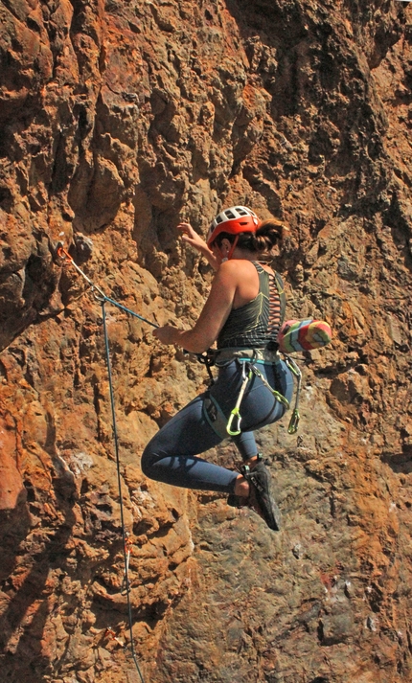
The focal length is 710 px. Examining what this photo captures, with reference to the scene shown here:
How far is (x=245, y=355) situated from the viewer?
144 inches

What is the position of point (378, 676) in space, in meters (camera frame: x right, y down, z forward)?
(1.46, 2.84, 5.99)

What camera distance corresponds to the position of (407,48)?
7.48 m

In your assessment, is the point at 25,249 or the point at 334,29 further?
the point at 334,29

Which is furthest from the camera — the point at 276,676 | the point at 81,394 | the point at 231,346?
the point at 276,676

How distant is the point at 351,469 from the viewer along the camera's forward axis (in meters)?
6.15

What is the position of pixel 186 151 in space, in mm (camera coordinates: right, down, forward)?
(-139, -1345, 5020)

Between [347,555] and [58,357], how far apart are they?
3.22 m

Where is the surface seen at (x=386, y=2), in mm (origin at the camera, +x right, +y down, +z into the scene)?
(1721, -3232, 6746)

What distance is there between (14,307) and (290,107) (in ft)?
11.5

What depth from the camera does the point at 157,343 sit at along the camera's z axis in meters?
5.08

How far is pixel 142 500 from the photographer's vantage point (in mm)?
4707

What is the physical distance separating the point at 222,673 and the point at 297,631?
0.77 metres

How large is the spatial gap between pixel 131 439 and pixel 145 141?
1978 millimetres

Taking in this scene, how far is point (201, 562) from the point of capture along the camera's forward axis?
5324 millimetres

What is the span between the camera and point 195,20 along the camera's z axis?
16.9 ft

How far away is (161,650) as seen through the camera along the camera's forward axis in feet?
16.7

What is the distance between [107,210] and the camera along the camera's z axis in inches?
179

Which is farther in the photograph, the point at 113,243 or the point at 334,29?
the point at 334,29

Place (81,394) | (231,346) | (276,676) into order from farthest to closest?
(276,676) > (81,394) > (231,346)

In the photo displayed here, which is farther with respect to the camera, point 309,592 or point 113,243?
point 309,592

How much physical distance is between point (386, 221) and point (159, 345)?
2.97 meters

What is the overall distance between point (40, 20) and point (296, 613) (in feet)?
15.2
